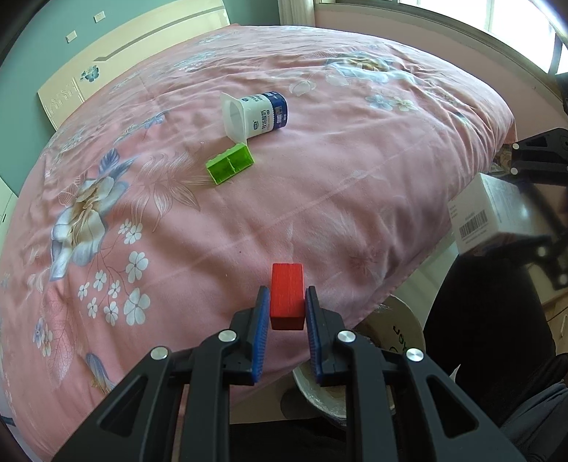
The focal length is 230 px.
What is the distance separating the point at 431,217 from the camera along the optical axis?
0.736 feet

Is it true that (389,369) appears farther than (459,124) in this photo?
No

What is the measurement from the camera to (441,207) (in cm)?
22.8

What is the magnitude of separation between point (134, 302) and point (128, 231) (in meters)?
0.080

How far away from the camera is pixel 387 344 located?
472 millimetres

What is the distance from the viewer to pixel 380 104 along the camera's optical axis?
0.268m

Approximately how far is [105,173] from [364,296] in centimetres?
41.3

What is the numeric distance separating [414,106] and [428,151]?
0.337ft

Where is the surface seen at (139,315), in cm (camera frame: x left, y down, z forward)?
(12.2, 6.9, 15.0)

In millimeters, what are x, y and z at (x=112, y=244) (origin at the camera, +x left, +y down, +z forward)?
(184, 13, 189)

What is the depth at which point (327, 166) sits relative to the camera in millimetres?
204

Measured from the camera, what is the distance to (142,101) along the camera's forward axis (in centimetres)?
46.7

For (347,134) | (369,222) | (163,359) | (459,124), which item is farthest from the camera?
(459,124)

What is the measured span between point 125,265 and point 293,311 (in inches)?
6.61

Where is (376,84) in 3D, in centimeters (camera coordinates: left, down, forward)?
(-15.9, -25.6, 30.6)

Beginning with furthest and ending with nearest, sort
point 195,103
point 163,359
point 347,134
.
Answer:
point 195,103, point 347,134, point 163,359

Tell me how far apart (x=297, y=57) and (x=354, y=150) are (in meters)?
0.390

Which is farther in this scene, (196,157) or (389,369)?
(196,157)

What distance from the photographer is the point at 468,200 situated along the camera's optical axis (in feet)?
0.369

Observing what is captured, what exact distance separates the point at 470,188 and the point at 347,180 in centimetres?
11.0

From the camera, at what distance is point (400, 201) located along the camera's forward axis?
0.649ft

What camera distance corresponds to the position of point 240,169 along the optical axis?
0.702 feet

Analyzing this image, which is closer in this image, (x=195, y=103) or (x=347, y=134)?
(x=347, y=134)
